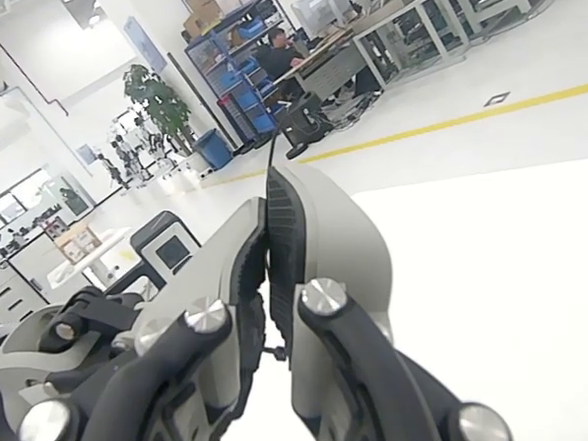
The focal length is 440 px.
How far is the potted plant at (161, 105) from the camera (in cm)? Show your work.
Real span: about 128.0 cm
Endpoints: (128, 69), (194, 141)
Span in pixels = sqrt((194 - 128)^2 + (141 - 69)^2) = 98 px
Distance from the camera = focal length * real span / span in pixels = 440 * 128.0 / 98 = 574.7 cm
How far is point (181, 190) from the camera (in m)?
5.519
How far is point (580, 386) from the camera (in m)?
0.319
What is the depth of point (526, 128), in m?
2.115
